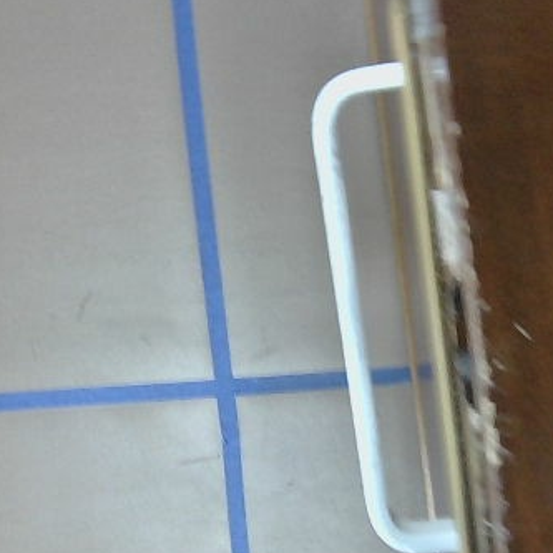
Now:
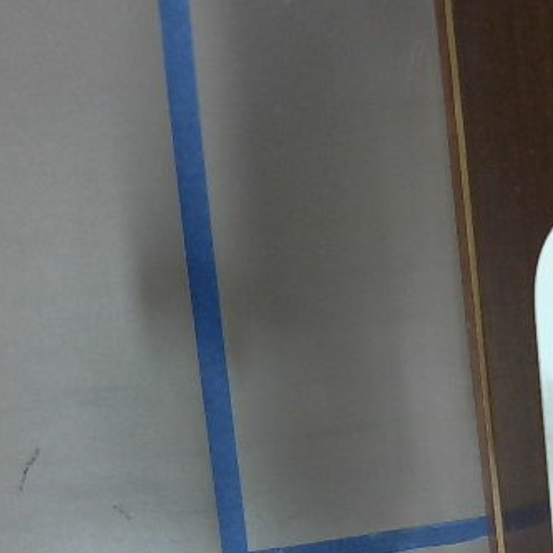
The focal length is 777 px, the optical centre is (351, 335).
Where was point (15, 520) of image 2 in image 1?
[75, 341]
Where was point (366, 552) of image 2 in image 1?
[318, 383]
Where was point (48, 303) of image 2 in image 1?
[99, 190]
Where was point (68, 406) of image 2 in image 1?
[111, 262]
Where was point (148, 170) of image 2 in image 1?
[165, 99]
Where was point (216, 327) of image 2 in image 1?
[210, 211]
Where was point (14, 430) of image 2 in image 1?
[75, 278]
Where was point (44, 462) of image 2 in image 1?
[94, 301]
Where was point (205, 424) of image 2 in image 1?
[202, 280]
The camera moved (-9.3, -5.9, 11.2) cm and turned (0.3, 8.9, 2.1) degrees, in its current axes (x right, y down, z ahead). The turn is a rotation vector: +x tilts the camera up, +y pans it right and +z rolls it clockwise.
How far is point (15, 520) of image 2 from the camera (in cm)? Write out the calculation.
Match in image 1: (75, 341)
Lens distortion: small
Without the rotation = (75, 341) rotated by (-0.3, -8.9, -2.1) degrees = (-70, 359)
Disparity in y = 359 - 520 = -161 px
Pixels from centre = 359 - 335 = 24 px
Depth = (focal length × move down - pixels from centre × move ahead) / disparity = (777 × (-5.9) - 24 × 11.2) / (-161) = (-4584.3 - 268.8) / (-161) = -4853.1 / (-161) = 30.1 cm
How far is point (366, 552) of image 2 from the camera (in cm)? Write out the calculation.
Match in image 1: (318, 383)
Lens distortion: small
Without the rotation = (318, 383) rotated by (-0.3, -8.9, -2.1) degrees = (197, 391)
Disparity in x = 197 - 366 = -169 px
Pixels from centre = 197 - 351 = -154 px
Depth = (focal length × move right - pixels from centre × move ahead) / disparity = (777 × (-9.3) - (-154) × 11.2) / (-169) = (-7226.1 - (-1724.8)) / (-169) = -5501.3 / (-169) = 32.6 cm
